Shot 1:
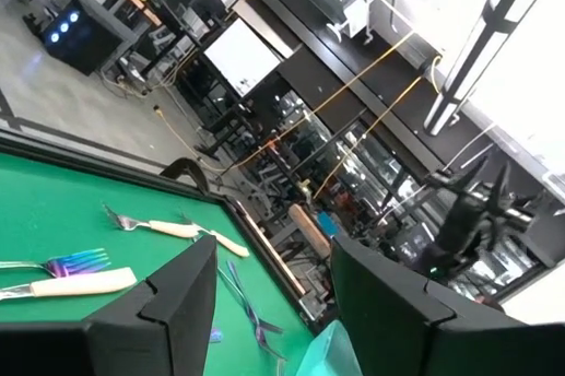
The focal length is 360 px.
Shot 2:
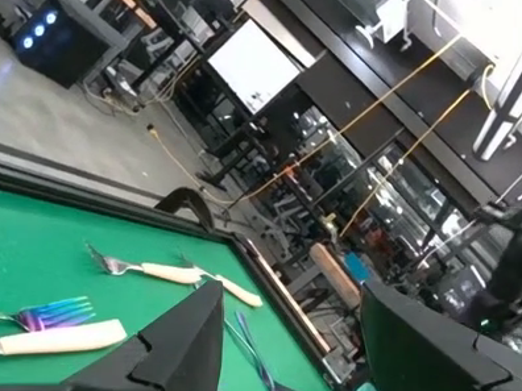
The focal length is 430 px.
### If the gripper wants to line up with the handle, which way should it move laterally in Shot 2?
Left

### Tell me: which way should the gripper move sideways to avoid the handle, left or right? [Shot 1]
Right

